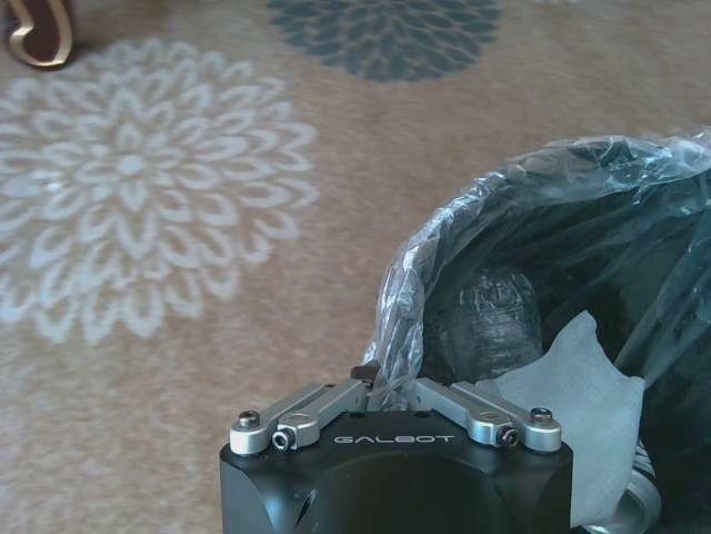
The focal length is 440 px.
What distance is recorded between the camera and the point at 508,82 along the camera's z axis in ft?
2.089

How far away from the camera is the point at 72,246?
0.473 m

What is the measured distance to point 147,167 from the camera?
20.66 inches

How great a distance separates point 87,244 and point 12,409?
176 millimetres

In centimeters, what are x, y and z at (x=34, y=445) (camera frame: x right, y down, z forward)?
(-28.7, 15.3, 38.6)

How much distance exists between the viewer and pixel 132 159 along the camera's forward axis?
52.8cm

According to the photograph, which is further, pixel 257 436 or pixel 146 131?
pixel 146 131

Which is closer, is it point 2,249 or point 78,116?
point 2,249

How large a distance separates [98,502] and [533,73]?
2.449 ft

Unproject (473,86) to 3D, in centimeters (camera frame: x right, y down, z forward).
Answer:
(16.8, -27.0, 62.9)

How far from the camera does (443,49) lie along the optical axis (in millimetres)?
659

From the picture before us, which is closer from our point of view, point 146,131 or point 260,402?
point 260,402

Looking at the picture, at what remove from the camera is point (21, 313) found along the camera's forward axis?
43.6 cm

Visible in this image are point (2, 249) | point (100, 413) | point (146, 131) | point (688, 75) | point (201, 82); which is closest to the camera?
point (100, 413)

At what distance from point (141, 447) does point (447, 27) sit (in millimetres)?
702

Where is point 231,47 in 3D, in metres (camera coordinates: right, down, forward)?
(-0.182, -0.326, 0.627)

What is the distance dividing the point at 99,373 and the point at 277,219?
0.238 m

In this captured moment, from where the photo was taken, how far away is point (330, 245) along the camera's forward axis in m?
0.497

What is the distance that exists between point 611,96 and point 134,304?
69.9cm

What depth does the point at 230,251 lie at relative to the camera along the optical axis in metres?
0.484

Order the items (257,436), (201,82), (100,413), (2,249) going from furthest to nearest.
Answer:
(201,82)
(2,249)
(100,413)
(257,436)

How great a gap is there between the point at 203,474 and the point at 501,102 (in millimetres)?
589

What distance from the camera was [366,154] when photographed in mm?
559
